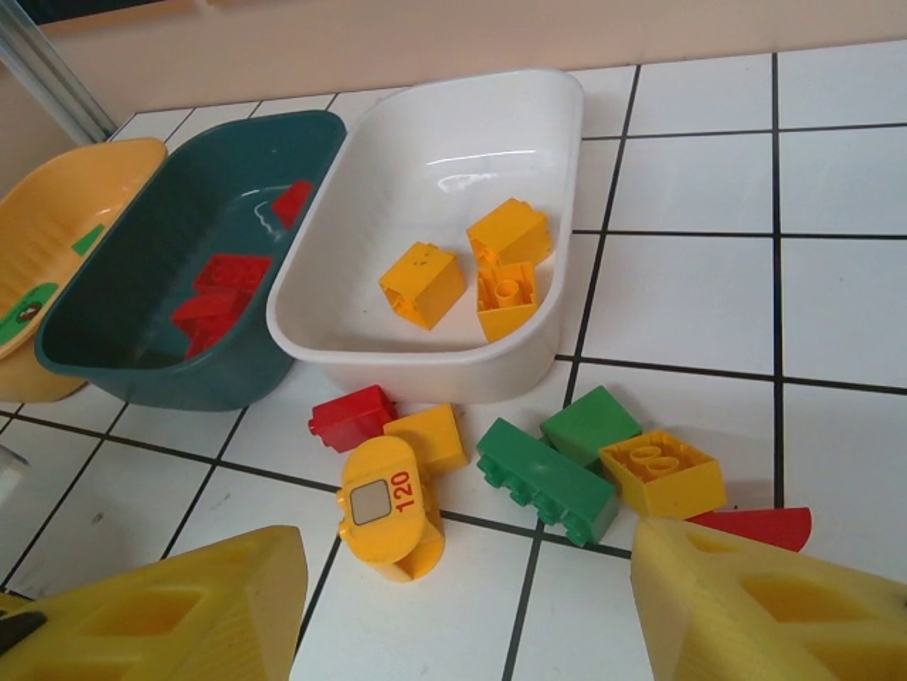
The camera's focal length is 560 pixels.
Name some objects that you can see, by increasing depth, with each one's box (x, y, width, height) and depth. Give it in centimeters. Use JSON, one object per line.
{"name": "red toy block", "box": [687, 508, 125, 44], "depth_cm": 20.7}
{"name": "yellow toy block", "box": [599, 431, 128, 88], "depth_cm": 22.3}
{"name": "green toy block", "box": [476, 419, 142, 127], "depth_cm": 24.0}
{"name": "yellow toy block", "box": [337, 436, 108, 146], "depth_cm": 25.1}
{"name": "green toy block", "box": [540, 386, 102, 88], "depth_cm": 27.1}
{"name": "yellow toy block", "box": [383, 404, 85, 74], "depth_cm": 29.0}
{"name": "red toy block", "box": [309, 384, 88, 69], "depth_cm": 29.3}
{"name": "yellow toy block", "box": [478, 261, 59, 81], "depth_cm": 30.7}
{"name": "yellow toy block", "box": [380, 243, 86, 86], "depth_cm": 33.0}
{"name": "yellow toy block", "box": [468, 199, 85, 68], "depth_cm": 33.6}
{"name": "red toy block", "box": [171, 289, 80, 49], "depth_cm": 36.6}
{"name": "dark green plastic bin", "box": [35, 111, 311, 300], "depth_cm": 39.4}
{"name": "red toy block", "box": [194, 254, 78, 40], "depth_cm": 40.2}
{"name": "red toy block", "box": [272, 182, 40, 48], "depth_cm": 41.9}
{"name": "white plastic bin", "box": [266, 70, 318, 333], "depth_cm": 43.9}
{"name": "orange plastic bin", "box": [0, 139, 167, 264], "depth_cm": 51.3}

